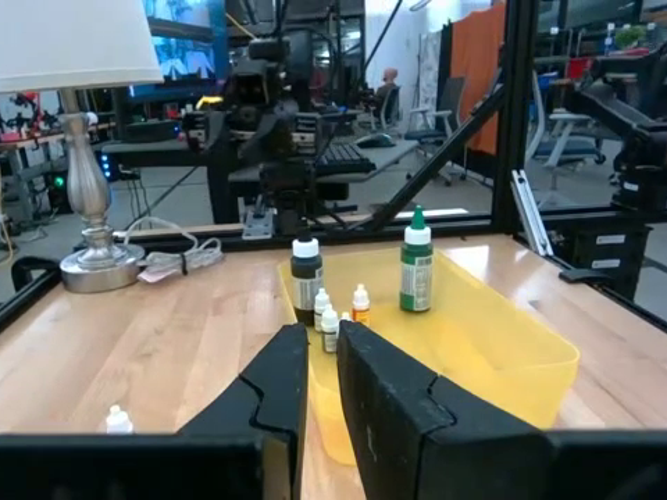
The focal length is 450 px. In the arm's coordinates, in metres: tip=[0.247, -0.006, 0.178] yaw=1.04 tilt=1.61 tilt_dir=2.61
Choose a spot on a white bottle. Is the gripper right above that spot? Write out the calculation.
White bottle: pixel (118, 422)
Going straight down, the gripper lands: below the picture
Error right in the picture ≈ -0.138 m
Error up in the picture ≈ 0.178 m
Picture right, in the arm's axes = (cos(yaw), sin(yaw)) = (cos(1.04), sin(1.04)) = (0.506, 0.862)
Picture up, in the arm's axes = (-sin(yaw), cos(yaw)) = (-0.862, 0.506)
Move = error right * picture right + error up * picture up = -0.138 * (0.506, 0.862) + 0.178 * (-0.862, 0.506) = (-0.223, -0.029) m
New position = tip + move = (0.247, -0.006) + (-0.223, -0.029) = (0.024, -0.035) m
Distance to move = sqrt((-0.223)^2 + (-0.029)^2) = 0.225 m
Lined up (within 0.02 m)? 0.225 >= 0.02, so no
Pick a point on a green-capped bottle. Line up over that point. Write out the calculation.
Green-capped bottle: pixel (417, 234)
Going straight down, the gripper lands: below the picture
Error right in the picture ≈ 0.134 m
Error up in the picture ≈ 0.363 m
Picture right, in the arm's axes = (cos(yaw), sin(yaw)) = (cos(1.04), sin(1.04)) = (0.506, 0.862)
Picture up, in the arm's axes = (-sin(yaw), cos(yaw)) = (-0.862, 0.506)
Move = error right * picture right + error up * picture up = 0.134 * (0.506, 0.862) + 0.363 * (-0.862, 0.506) = (-0.245, 0.299) m
New position = tip + move = (0.247, -0.006) + (-0.245, 0.299) = (0.002, 0.293) m
Distance to move = sqrt((-0.245)^2 + 0.299^2) = 0.387 m
Lined up to begin with (within 0.02 m)? 0.387 >= 0.02, so no
